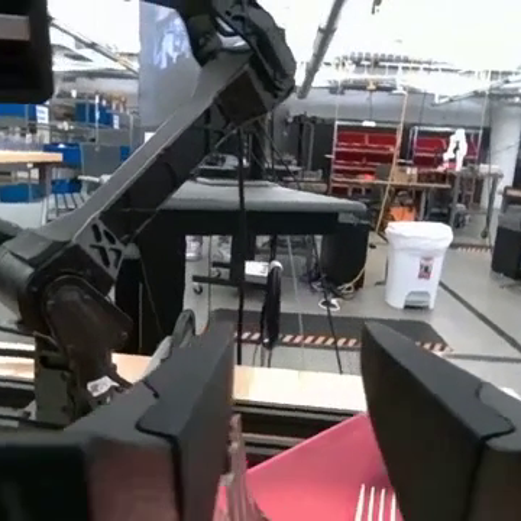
Input: left or right for the fork
Output: Right
Input: What is the remaining forward travel for the fingers to reach the fork (millimeters)? Roughly is fine.
Output: Around 132 mm
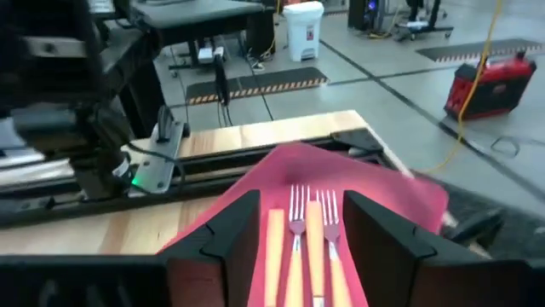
Input: left or right for the orange handle at column 275, row 221
Output: Left
Input: What is the remaining forward travel for the fingers to reach the orange handle at column 275, row 221 (millimeters)? Roughly is fine.
Output: Around 167 mm
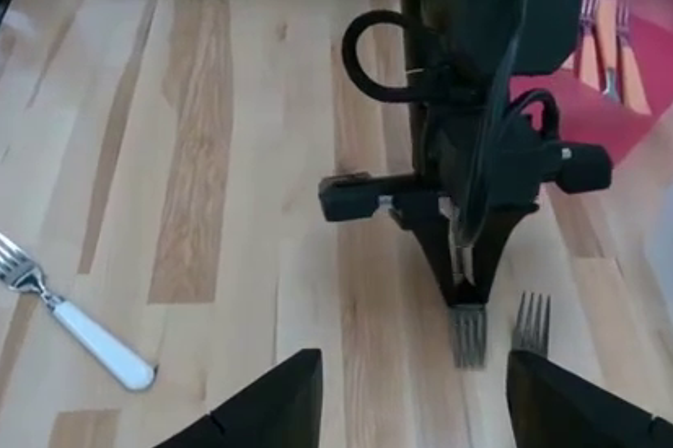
Input: left or right for the fork at column 10, row 264
Output: Left
Input: What is the remaining forward travel for the fingers to reach the fork at column 10, row 264 (millimeters)? Roughly is fine.
Output: Around 254 mm
